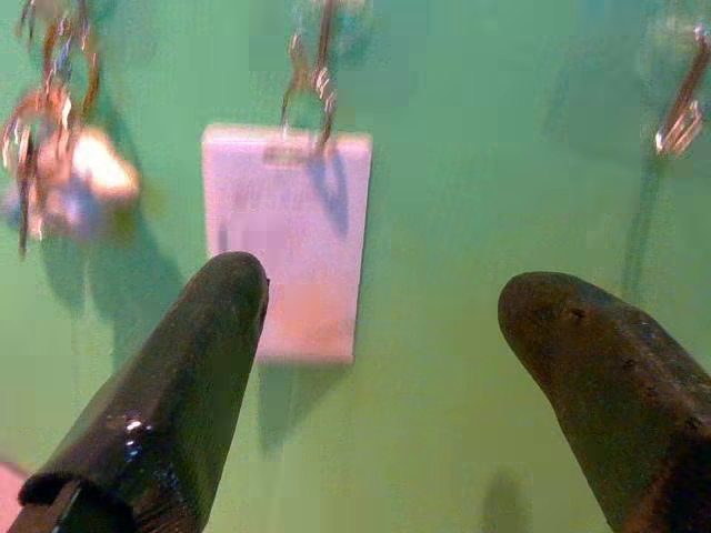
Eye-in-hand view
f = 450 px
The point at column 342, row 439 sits 178 mm from the camera.
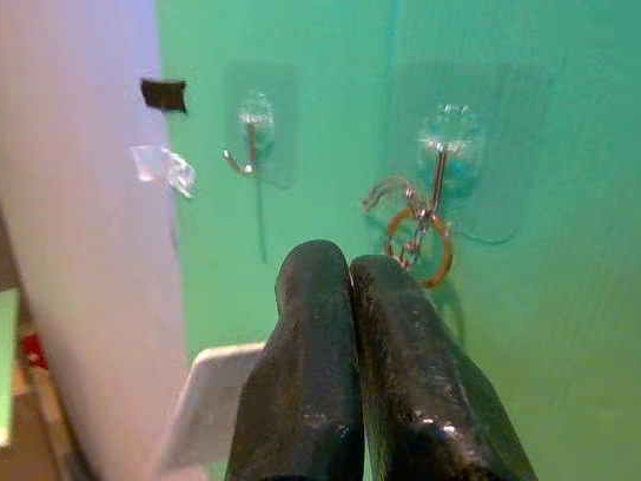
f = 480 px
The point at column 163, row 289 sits 416 mm from the camera.
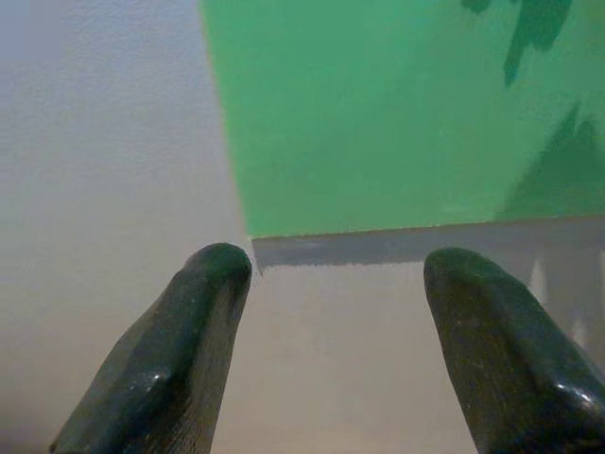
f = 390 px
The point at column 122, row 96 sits 281 mm from the camera.
